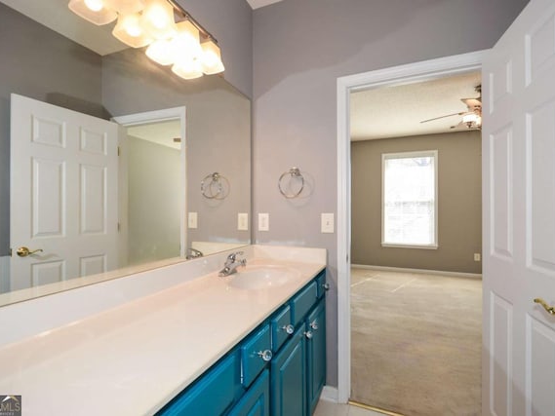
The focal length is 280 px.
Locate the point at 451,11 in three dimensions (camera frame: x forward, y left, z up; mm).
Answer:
(1596, -980, 1115)

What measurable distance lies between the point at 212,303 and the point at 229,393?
0.37 m

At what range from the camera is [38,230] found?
34.1 inches

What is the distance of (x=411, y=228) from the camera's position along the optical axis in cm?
536

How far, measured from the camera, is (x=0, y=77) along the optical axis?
771 mm

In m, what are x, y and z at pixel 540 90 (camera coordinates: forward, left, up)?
(1.08, -1.00, 0.45)

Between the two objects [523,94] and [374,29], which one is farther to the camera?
[374,29]

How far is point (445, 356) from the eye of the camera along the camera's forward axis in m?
2.36

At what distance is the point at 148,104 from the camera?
4.28 feet

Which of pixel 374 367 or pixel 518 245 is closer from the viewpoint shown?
pixel 518 245

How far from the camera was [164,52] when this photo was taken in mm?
1357

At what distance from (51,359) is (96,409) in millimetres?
283

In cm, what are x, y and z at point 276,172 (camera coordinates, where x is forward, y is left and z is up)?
(201, 1, 26)

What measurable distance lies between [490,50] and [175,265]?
1.95 m

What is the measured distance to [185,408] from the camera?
2.01ft

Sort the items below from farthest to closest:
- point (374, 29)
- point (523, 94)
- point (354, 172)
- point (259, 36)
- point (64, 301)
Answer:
point (354, 172)
point (259, 36)
point (374, 29)
point (523, 94)
point (64, 301)

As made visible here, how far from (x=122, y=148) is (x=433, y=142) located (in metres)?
5.35

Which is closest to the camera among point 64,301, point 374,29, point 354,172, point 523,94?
point 64,301

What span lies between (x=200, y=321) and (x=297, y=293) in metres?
0.55

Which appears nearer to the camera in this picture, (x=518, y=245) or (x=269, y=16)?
(x=518, y=245)

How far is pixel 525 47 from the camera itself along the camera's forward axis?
46.4 inches

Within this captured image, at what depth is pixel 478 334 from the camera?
9.06 feet

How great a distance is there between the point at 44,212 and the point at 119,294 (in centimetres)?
39
